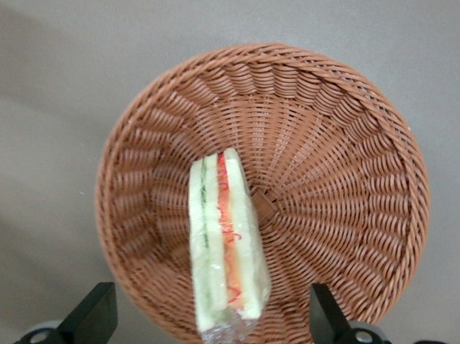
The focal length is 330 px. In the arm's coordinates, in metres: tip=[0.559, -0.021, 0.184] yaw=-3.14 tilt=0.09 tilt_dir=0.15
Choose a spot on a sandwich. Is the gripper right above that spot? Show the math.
Sandwich: pixel (221, 238)
Where the gripper would land: (234, 227)
Offset right in the picture ≈ -0.010 m
Offset up in the picture ≈ -0.008 m
Picture right, in the arm's axes = (cos(yaw), sin(yaw)) = (cos(-3.14), sin(-3.14)) = (-1.000, -0.002)
Picture up, in the arm's axes = (-sin(yaw), cos(yaw)) = (0.002, -1.000)
Move = offset right · picture right + offset up · picture up = -0.010 · (-1.000, -0.002) + (-0.008) · (0.002, -1.000) = (0.010, 0.008) m
Target = tip + move = (0.559, -0.021) + (0.010, 0.008) = (0.569, -0.013) m
Distance to move = √(0.010² + 0.008²) = 0.013 m
Lined up (within 0.02 m)? 0.013 < 0.02, so yes
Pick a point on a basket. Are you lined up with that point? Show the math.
Basket: pixel (339, 145)
Where the gripper would land: (234, 227)
Offset right in the picture ≈ 0.094 m
Offset up in the picture ≈ 0.060 m
Picture right, in the arm's axes = (cos(yaw), sin(yaw)) = (cos(-3.14), sin(-3.14)) = (-1.000, -0.002)
Picture up, in the arm's axes = (-sin(yaw), cos(yaw)) = (0.002, -1.000)
Move = offset right · picture right + offset up · picture up = 0.094 · (-1.000, -0.002) + 0.060 · (0.002, -1.000) = (-0.094, -0.060) m
Target = tip + move = (0.559, -0.021) + (-0.094, -0.060) = (0.465, -0.081) m
Distance to move = √((-0.094)² + (-0.060)²) = 0.112 m
Lined up (within 0.02 m)? 0.112 ≥ 0.02, so no
